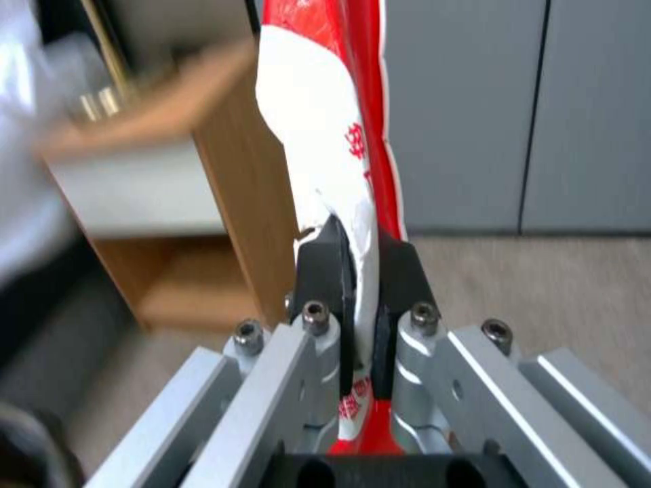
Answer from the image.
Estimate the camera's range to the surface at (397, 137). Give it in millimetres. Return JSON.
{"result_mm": 742}
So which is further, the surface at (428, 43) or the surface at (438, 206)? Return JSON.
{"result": "surface at (438, 206)"}
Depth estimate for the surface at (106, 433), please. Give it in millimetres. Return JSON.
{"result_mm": 760}
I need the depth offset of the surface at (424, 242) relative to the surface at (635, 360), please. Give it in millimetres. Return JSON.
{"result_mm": 305}
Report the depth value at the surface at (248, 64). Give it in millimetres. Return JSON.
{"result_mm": 643}
